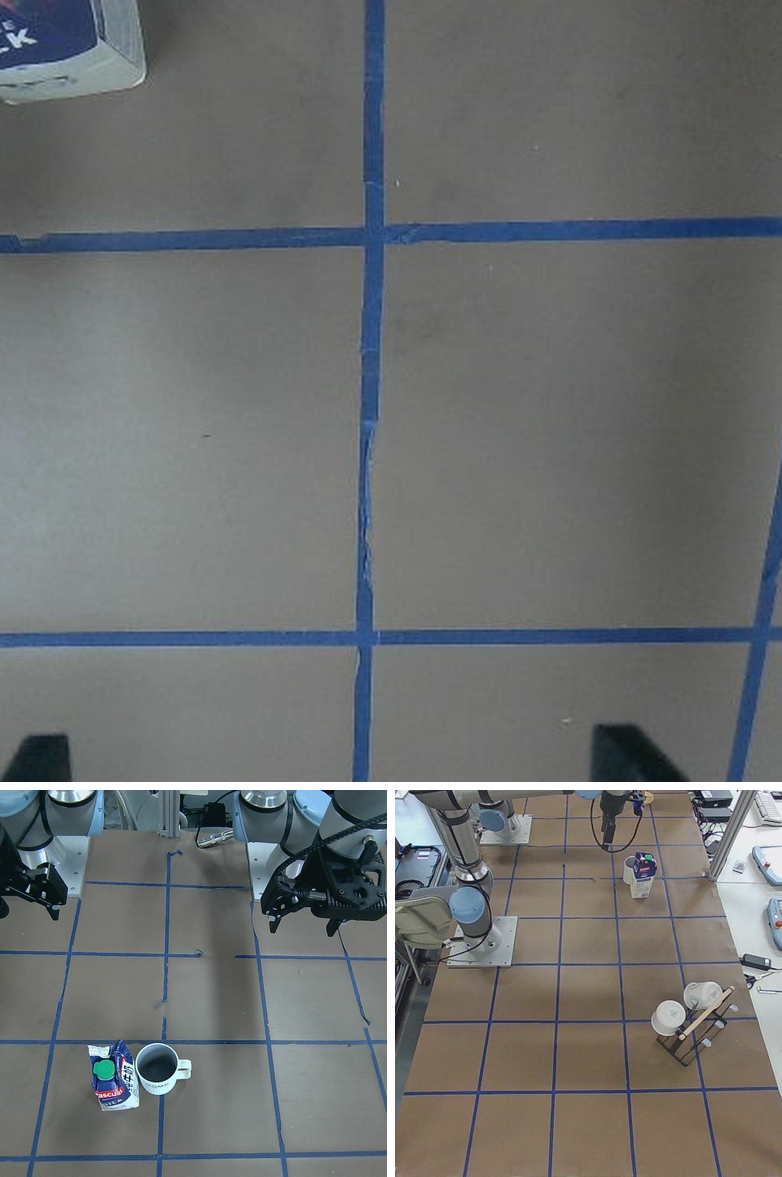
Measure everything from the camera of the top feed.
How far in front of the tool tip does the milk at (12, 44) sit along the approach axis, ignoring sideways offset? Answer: Roughly 15.9cm
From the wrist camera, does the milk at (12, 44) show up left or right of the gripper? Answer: Left
